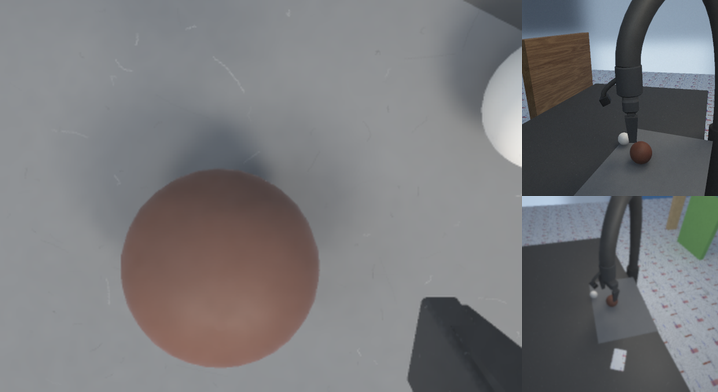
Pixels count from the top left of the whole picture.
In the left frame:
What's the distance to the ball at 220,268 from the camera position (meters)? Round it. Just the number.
0.14
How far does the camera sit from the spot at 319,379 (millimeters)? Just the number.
242
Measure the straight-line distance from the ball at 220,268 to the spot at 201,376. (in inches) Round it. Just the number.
4
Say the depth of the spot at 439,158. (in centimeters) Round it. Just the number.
21
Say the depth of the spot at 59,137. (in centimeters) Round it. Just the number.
19
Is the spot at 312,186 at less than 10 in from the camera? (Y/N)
Y
